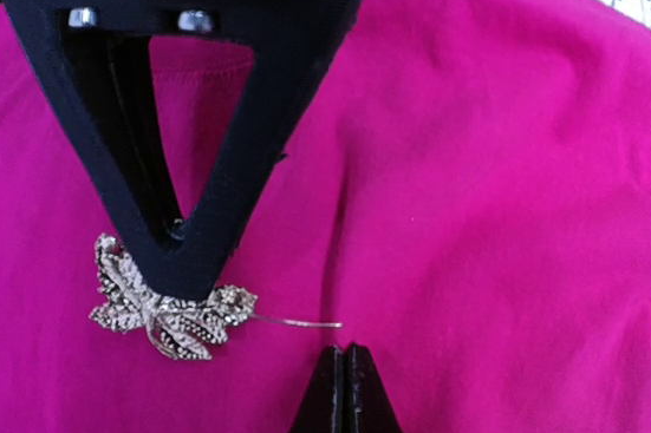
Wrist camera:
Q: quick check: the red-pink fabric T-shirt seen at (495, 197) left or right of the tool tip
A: right
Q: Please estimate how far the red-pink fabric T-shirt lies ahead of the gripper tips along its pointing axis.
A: 3.0 cm
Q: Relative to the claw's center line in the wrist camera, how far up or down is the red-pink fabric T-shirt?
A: up by 3.1 cm
